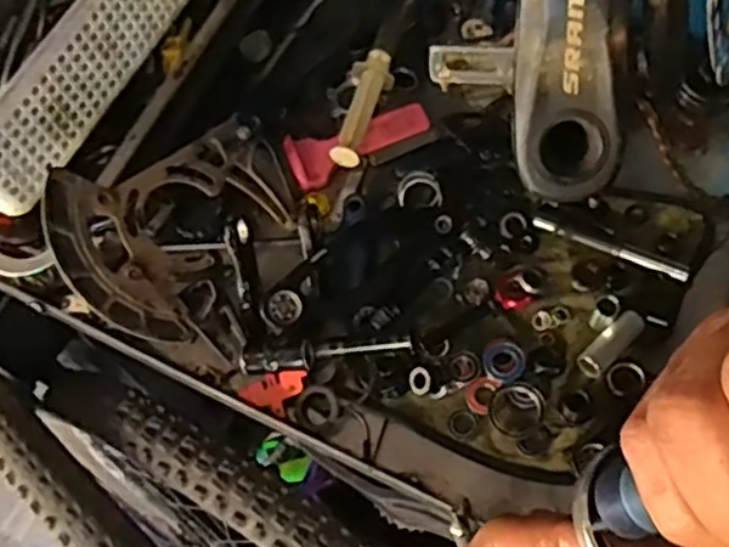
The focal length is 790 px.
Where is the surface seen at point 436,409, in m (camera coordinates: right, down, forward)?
(0.053, 0.098, 0.566)

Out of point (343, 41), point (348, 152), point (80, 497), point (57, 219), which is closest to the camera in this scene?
point (57, 219)

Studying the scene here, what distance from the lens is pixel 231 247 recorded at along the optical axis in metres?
0.608

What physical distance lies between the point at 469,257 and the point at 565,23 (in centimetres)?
31.7

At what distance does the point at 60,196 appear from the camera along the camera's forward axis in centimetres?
55.0

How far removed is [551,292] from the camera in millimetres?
592

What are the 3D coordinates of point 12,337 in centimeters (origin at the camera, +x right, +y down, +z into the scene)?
(-35.1, 6.5, 81.7)

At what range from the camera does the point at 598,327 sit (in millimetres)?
572

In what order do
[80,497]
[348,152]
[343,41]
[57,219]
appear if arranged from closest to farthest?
[57,219]
[348,152]
[343,41]
[80,497]

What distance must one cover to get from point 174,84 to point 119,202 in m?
0.103

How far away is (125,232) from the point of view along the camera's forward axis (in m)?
0.565

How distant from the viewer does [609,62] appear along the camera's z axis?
1.020ft

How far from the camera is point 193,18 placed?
0.670 metres

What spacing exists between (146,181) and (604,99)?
0.363m

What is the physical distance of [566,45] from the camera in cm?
30.8

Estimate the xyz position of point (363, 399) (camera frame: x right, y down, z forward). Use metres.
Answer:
(0.000, 0.092, 0.576)

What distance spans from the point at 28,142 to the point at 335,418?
285mm

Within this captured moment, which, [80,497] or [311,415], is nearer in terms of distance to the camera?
[311,415]

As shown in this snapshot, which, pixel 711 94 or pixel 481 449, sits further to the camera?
pixel 711 94

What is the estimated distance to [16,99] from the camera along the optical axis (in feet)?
1.768

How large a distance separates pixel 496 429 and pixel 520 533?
31.1cm

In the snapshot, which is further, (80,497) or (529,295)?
(80,497)

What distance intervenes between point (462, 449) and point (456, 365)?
0.200 ft
